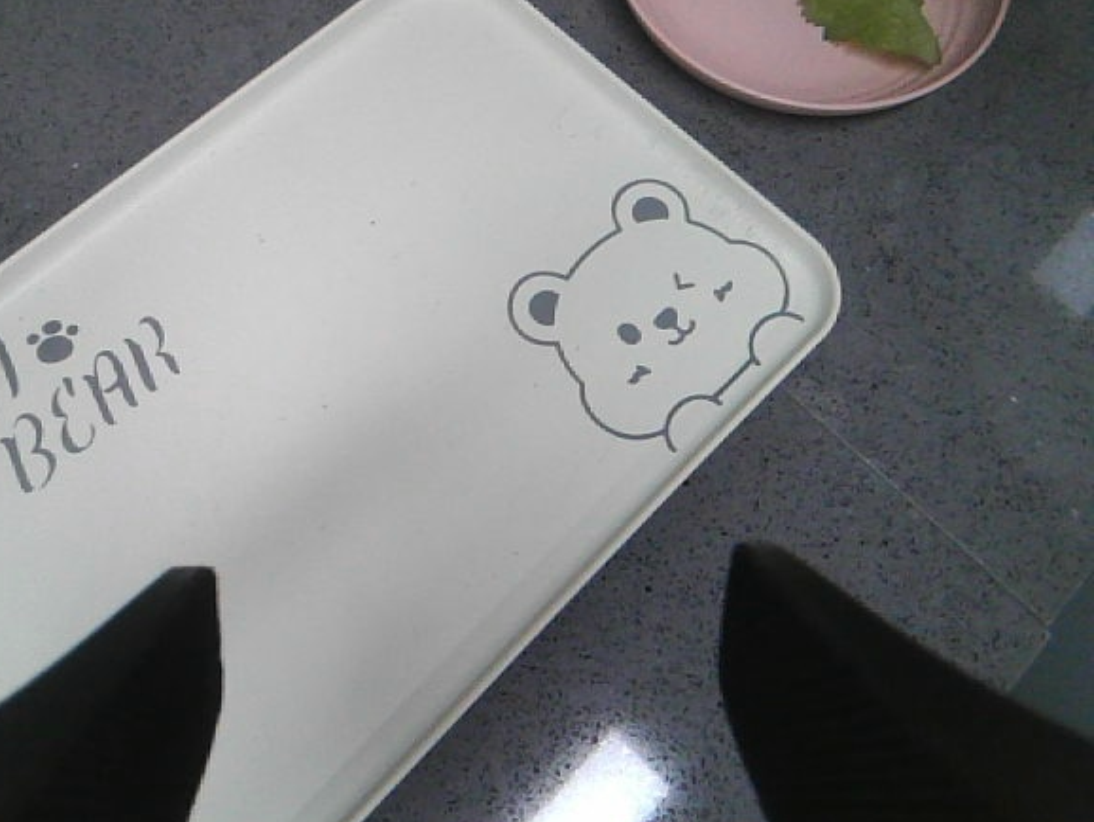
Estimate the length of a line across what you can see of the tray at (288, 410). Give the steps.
Real size ≈ 34.9 cm
Endpoints: (49, 662), (610, 74)
Apparent size = √((610 − 49)² + (662 − 74)²) = 813 px
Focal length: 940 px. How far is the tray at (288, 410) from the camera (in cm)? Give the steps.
Distance from the camera = focal length × real size ÷ apparent size = 940 × 34.9 ÷ 813 = 40.4 cm
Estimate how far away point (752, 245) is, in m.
0.427
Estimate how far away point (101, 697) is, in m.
0.084
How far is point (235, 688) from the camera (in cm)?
35.5
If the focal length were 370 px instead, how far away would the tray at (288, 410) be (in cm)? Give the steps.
Distance from the camera = focal length × real size ÷ apparent size = 370 × 34.9 ÷ 813 = 15.9 cm
